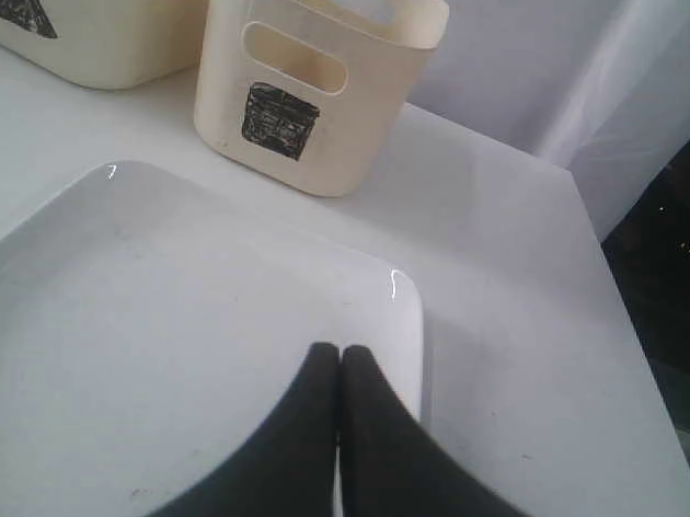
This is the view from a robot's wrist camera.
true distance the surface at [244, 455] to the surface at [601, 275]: 54.3 cm
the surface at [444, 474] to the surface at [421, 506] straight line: 1.0 cm
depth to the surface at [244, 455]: 7.5 cm
